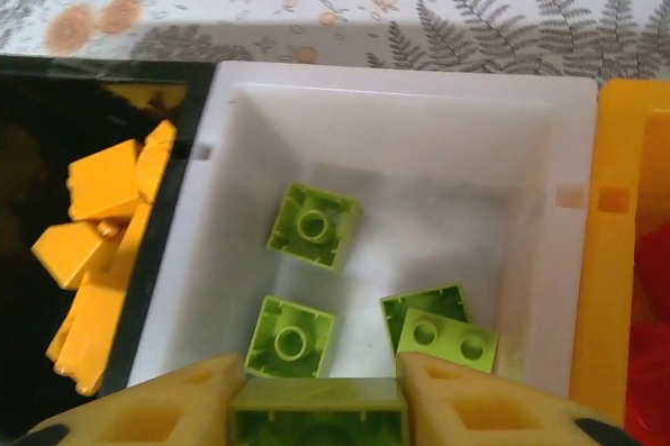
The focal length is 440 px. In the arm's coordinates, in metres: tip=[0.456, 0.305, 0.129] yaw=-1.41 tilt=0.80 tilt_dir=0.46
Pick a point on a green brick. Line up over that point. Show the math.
Green brick: at (318, 431)
Going straight down, the gripper lands at: (319, 373)
Error right in the image ≈ 0.004 m
Error up in the image ≈ -0.009 m
Image right, in the arm's axes = (cos(yaw), sin(yaw)) = (cos(-1.41), sin(-1.41)) = (0.160, -0.987)
Image up, in the arm's axes = (-sin(yaw), cos(yaw)) = (0.987, 0.160)
Move = error right · image right + error up · image up = 0.004 · (0.160, -0.987) + (-0.009) · (0.987, 0.160) = (-0.008, -0.005) m
New position = tip + move = (0.456, 0.305) + (-0.008, -0.005) = (0.448, 0.300) m
Length of the move = √((-0.008)² + (-0.005)²) = 0.009 m
Lined up to begin with (within 0.02 m)? 0.009 < 0.02, so yes
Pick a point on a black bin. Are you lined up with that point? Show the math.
Black bin: at (85, 66)
Going straight down, the gripper lands at: (319, 373)
Error right in the image ≈ -0.103 m
Error up in the image ≈ 0.115 m
Image right, in the arm's axes = (cos(yaw), sin(yaw)) = (cos(-1.41), sin(-1.41)) = (0.160, -0.987)
Image up, in the arm's axes = (-sin(yaw), cos(yaw)) = (0.987, 0.160)
Move = error right · image right + error up · image up = -0.103 · (0.160, -0.987) + 0.115 · (0.987, 0.160) = (0.097, 0.120) m
New position = tip + move = (0.456, 0.305) + (0.097, 0.120) = (0.553, 0.425) m
Length of the move = √(0.097² + 0.120²) = 0.154 m
Lined up (within 0.02 m)? 0.154 ≥ 0.02, so no
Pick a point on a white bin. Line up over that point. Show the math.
White bin: at (400, 106)
Going straight down, the gripper lands at: (319, 373)
Error right in the image ≈ 0.019 m
Error up in the image ≈ 0.078 m
Image right, in the arm's axes = (cos(yaw), sin(yaw)) = (cos(-1.41), sin(-1.41)) = (0.160, -0.987)
Image up, in the arm's axes = (-sin(yaw), cos(yaw)) = (0.987, 0.160)
Move = error right · image right + error up · image up = 0.019 · (0.160, -0.987) + 0.078 · (0.987, 0.160) = (0.080, -0.006) m
New position = tip + move = (0.456, 0.305) + (0.080, -0.006) = (0.536, 0.299) m
Length of the move = √(0.080² + (-0.006)²) = 0.080 m
Lined up to begin with (within 0.02 m)? 0.080 ≥ 0.02, so no
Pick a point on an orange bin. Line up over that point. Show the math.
Orange bin: at (614, 218)
Going straight down, the gripper lands at: (319, 373)
Error right in the image ≈ 0.070 m
Error up in the image ≈ 0.035 m
Image right, in the arm's axes = (cos(yaw), sin(yaw)) = (cos(-1.41), sin(-1.41)) = (0.160, -0.987)
Image up, in the arm's axes = (-sin(yaw), cos(yaw)) = (0.987, 0.160)
Move = error right · image right + error up · image up = 0.070 · (0.160, -0.987) + 0.035 · (0.987, 0.160) = (0.046, -0.063) m
New position = tip + move = (0.456, 0.305) + (0.046, -0.063) = (0.502, 0.242) m
Length of the move = √(0.046² + (-0.063)²) = 0.078 m
Lined up to begin with (within 0.02 m)? 0.078 ≥ 0.02, so no
